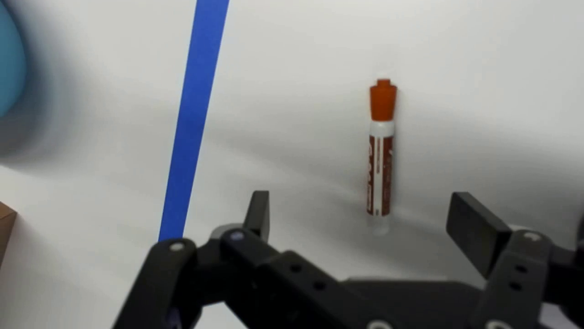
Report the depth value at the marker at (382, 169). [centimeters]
24.7 cm
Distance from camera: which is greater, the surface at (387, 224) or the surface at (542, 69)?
the surface at (387, 224)
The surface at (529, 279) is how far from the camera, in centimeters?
8.7 cm
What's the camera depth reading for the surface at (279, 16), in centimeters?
23.0 cm
